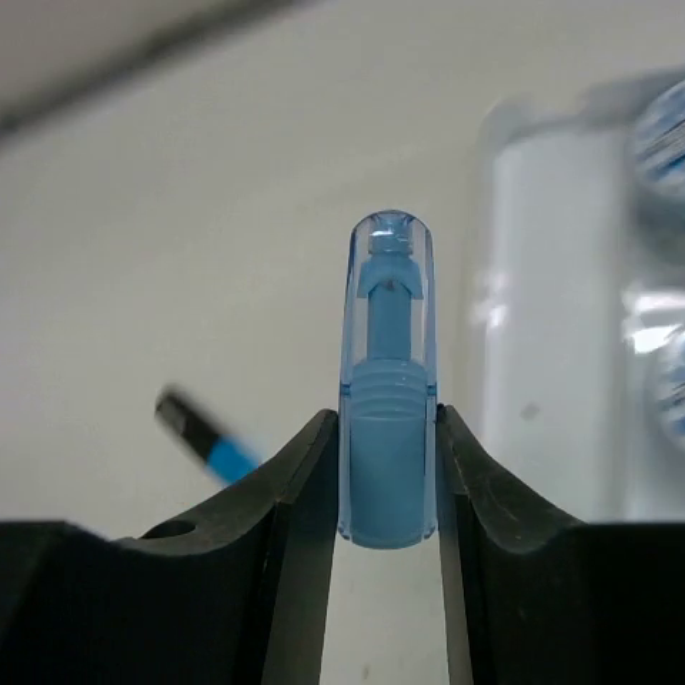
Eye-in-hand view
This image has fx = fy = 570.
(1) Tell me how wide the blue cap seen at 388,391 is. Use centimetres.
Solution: approx. 2.4 centimetres
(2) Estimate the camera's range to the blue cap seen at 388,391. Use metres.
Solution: approx. 0.135 metres
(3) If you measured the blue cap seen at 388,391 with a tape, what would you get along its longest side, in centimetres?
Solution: approx. 8.6 centimetres
